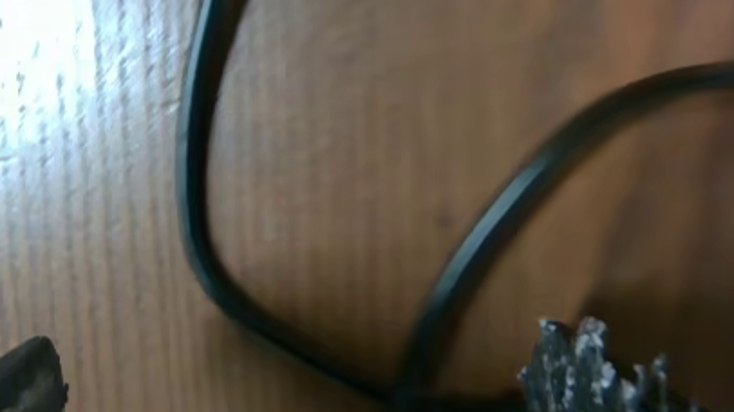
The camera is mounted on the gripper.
1. Tell me how far into the scene the spot at (626,203) sits, measured from the camera. I need it in centimetres.
12.7 cm
2. Find the real distance, not the image one, between the spot at (696,8) and the spot at (626,203). I need it in centimetres.
4.0 cm
3. How far does the camera sit from the spot at (696,8), in centimetres?
12.1 cm
4. The spot at (700,15) to the spot at (264,355), how far, in centimetres?
11.1 cm
